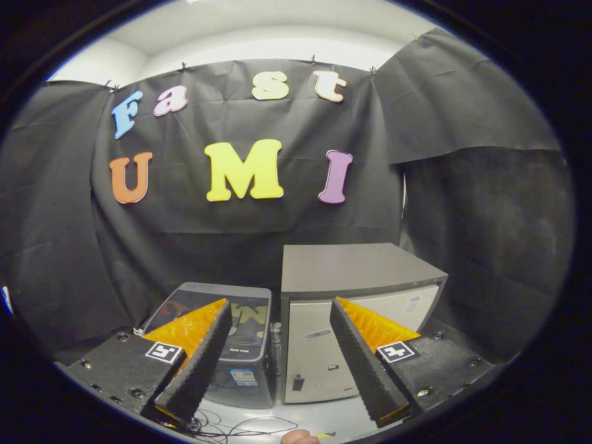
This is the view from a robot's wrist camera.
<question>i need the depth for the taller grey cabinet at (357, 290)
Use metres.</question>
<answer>0.315m</answer>
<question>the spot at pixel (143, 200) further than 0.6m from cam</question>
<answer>yes</answer>
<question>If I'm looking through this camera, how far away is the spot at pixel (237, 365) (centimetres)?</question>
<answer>35.2cm</answer>
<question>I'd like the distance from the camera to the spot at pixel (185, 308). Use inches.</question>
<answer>20.1in</answer>
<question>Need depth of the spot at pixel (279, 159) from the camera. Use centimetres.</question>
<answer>83.2cm</answer>
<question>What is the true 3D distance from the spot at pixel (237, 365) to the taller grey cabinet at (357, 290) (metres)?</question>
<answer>0.379m</answer>
